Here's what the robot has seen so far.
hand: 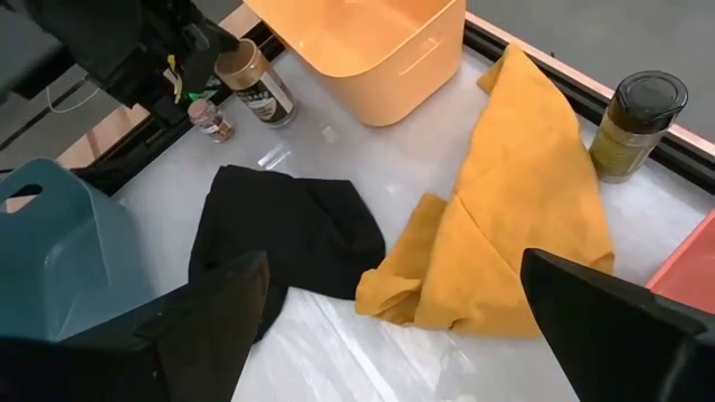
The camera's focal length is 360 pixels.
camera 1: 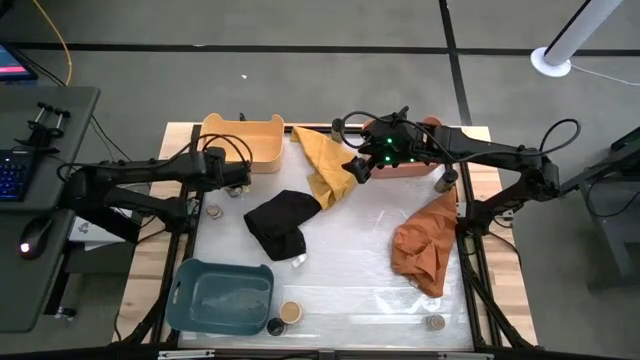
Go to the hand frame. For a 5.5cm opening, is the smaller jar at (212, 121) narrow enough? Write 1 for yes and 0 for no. 1
